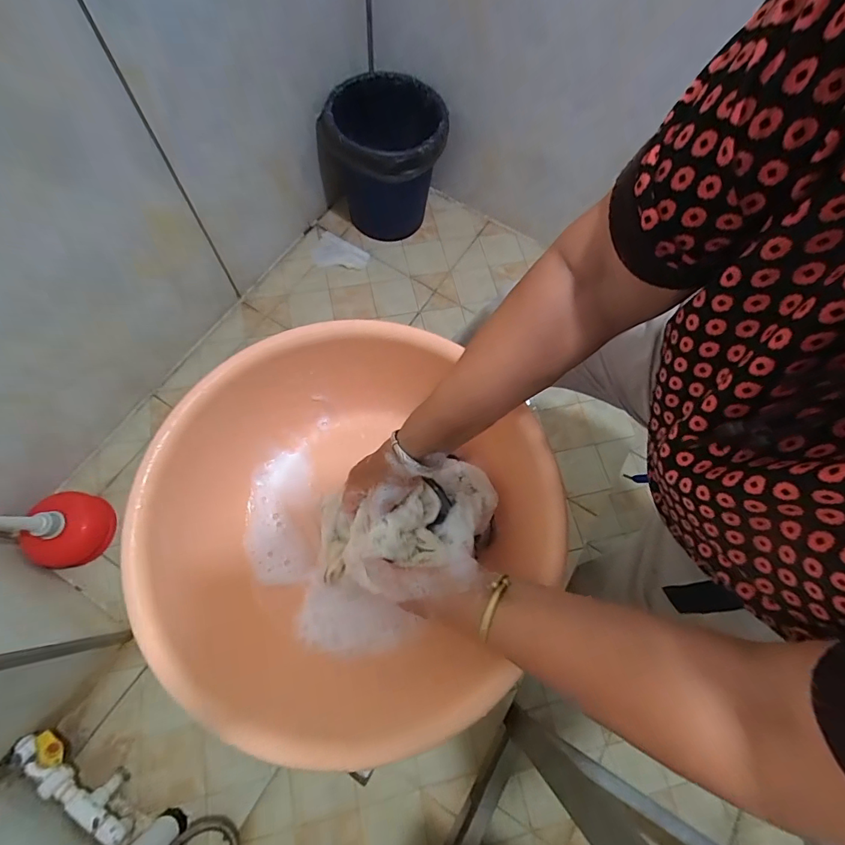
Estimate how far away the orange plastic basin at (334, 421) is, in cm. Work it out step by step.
Edges: (343, 320), (343, 771)
Physical size ≈ 45.6 cm
Size in pixels = 771 - 320 = 451 px
Focal length ≈ 430 px
Distance = focal length · physical size / size in pixels = 430 · 45.6 / 451 = 43.5 cm
